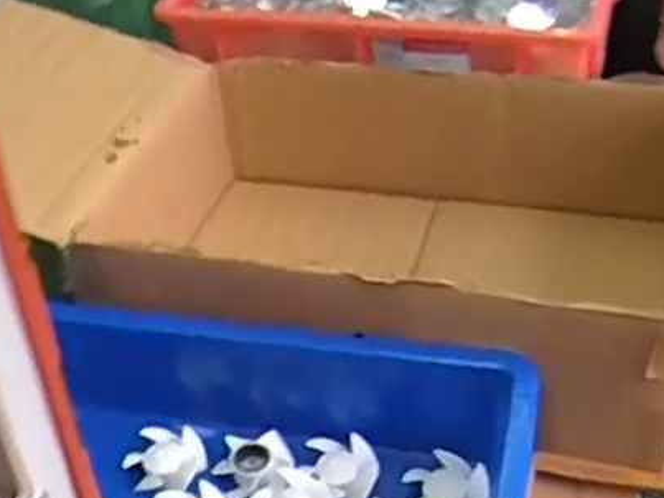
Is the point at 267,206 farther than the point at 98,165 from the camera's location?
Yes

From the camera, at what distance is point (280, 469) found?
1.881 ft

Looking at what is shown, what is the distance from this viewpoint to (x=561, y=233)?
80.6 centimetres

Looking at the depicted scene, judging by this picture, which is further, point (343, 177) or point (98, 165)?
point (343, 177)

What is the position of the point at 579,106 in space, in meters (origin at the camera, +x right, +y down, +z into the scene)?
(0.175, -0.101, 0.731)

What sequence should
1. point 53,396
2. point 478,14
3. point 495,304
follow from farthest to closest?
point 478,14 > point 495,304 > point 53,396

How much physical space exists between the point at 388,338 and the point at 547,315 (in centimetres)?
8.9

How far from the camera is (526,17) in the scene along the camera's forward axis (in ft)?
3.043

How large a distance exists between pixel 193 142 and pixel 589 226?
322mm

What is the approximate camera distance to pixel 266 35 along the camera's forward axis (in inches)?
38.69

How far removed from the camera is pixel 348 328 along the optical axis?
1.894 ft

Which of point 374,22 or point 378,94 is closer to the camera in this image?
point 378,94

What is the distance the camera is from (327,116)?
0.789 metres

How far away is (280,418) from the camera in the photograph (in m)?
0.633

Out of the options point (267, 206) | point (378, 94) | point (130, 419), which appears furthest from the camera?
point (267, 206)

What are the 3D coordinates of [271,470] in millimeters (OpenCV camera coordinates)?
(-35, 129, 578)

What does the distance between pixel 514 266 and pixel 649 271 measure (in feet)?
0.343

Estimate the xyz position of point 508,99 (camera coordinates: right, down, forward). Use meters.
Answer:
(0.128, -0.108, 0.744)

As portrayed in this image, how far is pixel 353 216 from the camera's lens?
839 millimetres

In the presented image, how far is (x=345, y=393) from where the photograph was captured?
2.003 ft

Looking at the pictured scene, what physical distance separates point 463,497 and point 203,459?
0.156 m

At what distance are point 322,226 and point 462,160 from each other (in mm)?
138

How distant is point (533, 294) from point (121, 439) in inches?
15.03
